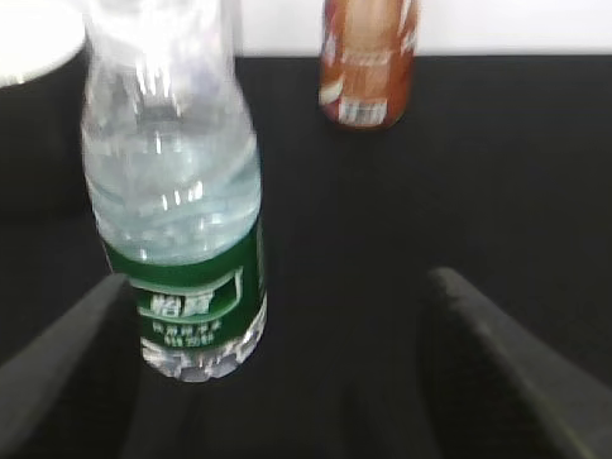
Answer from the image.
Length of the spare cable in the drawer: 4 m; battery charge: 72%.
Estimate the distance between the camera and the surface at <468, 355>.
Answer: approximately 9.5 cm
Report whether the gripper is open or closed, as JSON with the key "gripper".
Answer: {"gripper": "open"}
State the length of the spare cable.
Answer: 4 m
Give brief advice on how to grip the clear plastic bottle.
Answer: Gently, so it doesn't get crushed
Estimate the camera's range to the surface at <9, 396>.
Answer: approximately 7.9 cm
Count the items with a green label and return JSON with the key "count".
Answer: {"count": 1}
Please tell me the depth of the cestbon at <173, 182> as seen from the camera.
Answer: approximately 16.4 cm
I'd like to know how much farther the surface at <243, 280> is than the surface at <90, 420> from where the camera is.
Answer: approximately 9.9 cm
